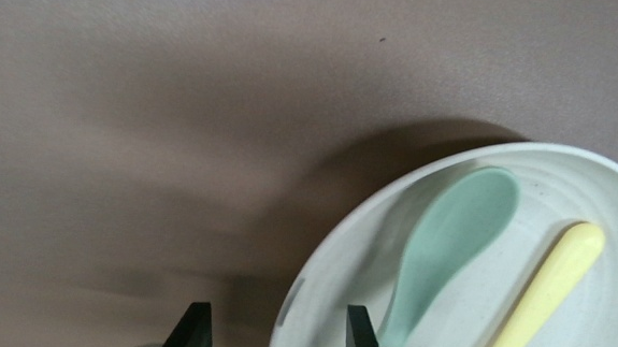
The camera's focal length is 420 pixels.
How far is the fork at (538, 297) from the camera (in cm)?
21.6
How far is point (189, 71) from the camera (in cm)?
15.3
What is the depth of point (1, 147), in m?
0.149
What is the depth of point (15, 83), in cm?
14.3
